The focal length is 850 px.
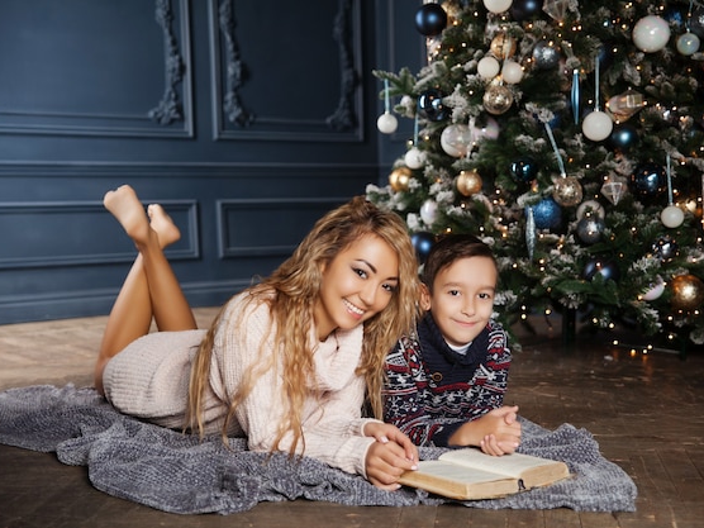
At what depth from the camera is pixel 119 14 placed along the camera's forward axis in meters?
5.55

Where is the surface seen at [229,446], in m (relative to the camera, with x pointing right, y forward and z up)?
(-0.33, 2.28, -0.49)

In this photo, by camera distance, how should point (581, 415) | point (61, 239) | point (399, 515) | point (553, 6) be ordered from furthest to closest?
point (61, 239) > point (553, 6) > point (581, 415) > point (399, 515)

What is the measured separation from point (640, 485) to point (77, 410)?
67.2 inches

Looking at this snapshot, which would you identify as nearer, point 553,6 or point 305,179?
point 553,6

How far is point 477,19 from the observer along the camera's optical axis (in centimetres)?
382

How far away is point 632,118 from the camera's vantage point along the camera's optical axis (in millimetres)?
3689

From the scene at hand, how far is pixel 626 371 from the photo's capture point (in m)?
3.52

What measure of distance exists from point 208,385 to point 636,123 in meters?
2.31

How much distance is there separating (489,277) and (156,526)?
1.06 metres

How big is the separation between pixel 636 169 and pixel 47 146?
3599mm

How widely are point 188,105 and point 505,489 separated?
4472 millimetres

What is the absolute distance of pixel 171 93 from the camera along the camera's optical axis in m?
5.75

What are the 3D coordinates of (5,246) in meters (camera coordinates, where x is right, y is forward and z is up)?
(-2.13, 5.28, 0.11)

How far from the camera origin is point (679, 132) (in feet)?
11.9

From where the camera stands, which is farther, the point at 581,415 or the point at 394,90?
the point at 394,90

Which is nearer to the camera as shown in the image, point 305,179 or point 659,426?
point 659,426

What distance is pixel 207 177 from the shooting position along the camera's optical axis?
5.96 metres

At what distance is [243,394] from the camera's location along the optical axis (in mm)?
2052

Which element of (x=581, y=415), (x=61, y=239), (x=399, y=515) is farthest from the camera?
(x=61, y=239)

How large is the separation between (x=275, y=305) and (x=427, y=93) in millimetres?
2033

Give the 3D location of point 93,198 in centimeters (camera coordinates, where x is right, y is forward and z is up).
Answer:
(-168, 554, 43)

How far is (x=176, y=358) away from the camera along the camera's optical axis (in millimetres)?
2553
